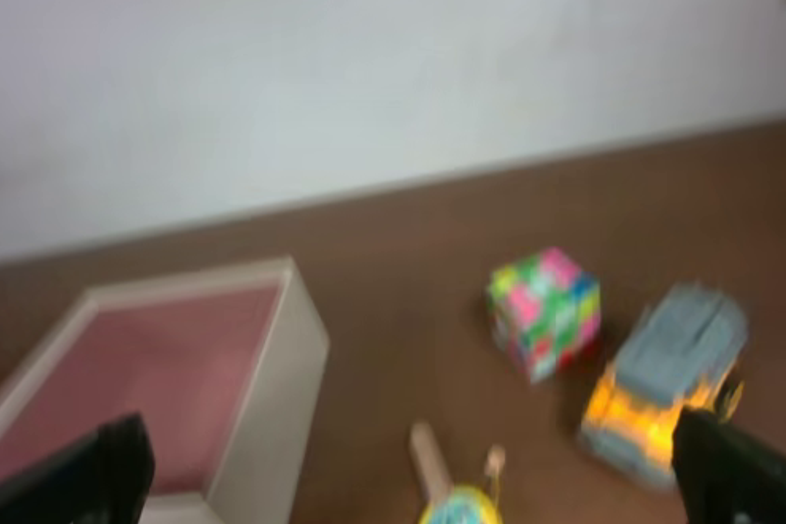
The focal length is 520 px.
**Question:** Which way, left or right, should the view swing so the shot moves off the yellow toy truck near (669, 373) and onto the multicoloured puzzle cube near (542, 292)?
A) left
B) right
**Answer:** A)

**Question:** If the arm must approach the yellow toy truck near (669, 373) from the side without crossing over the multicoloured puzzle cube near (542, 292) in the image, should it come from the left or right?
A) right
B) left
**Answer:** A)

